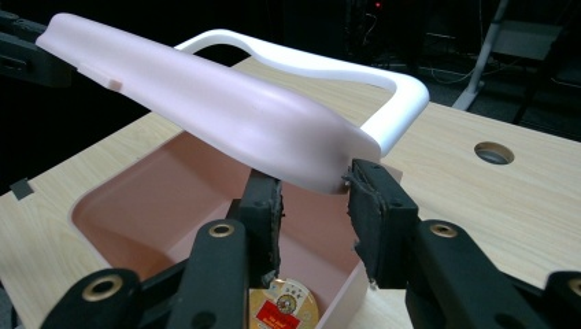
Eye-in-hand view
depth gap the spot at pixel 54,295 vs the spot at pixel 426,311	0.26 m
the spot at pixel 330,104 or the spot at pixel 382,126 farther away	the spot at pixel 330,104
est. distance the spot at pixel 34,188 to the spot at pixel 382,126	0.53 m
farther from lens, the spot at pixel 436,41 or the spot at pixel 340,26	the spot at pixel 436,41
